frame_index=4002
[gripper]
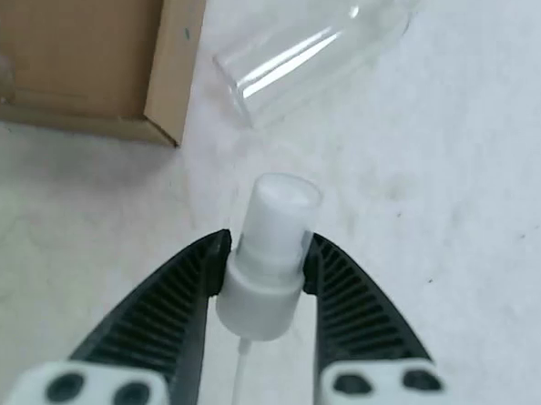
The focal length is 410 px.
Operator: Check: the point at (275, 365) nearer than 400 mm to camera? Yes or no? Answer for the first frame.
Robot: yes
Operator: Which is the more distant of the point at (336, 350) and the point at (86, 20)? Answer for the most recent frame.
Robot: the point at (86, 20)
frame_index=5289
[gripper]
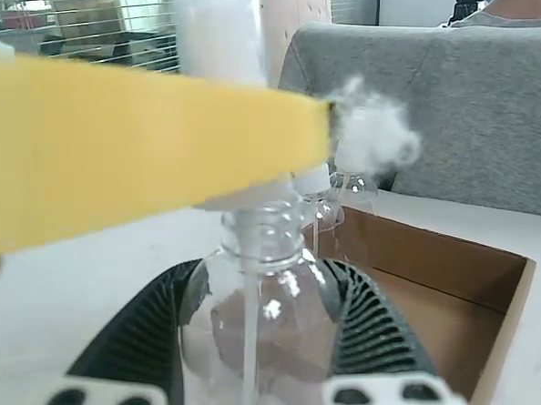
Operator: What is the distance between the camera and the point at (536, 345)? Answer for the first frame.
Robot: about 212 mm
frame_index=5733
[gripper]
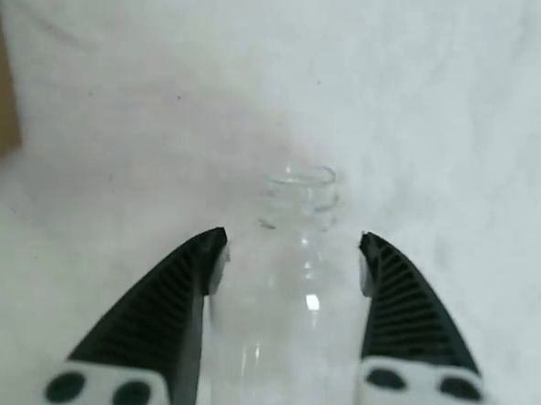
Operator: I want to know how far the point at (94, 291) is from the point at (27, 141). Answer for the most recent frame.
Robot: about 60 mm
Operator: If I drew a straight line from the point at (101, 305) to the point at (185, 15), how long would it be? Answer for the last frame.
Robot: about 110 mm
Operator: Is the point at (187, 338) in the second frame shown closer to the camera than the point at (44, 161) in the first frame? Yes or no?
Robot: yes
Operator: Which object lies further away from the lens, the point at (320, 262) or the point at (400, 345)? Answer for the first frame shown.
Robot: the point at (320, 262)
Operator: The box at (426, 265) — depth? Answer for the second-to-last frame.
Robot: about 323 mm
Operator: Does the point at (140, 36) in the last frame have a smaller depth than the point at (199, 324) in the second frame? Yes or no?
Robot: no
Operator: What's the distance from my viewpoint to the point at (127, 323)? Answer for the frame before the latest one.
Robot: about 93 mm
